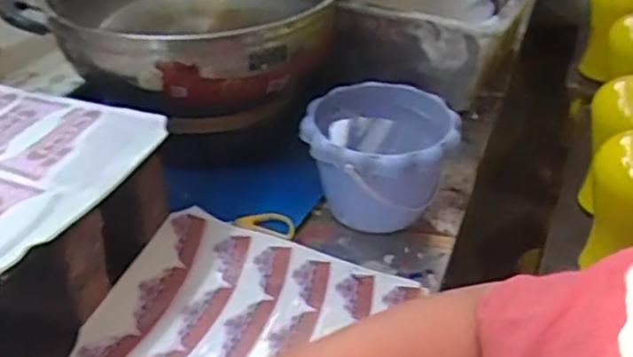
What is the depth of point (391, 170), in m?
0.649
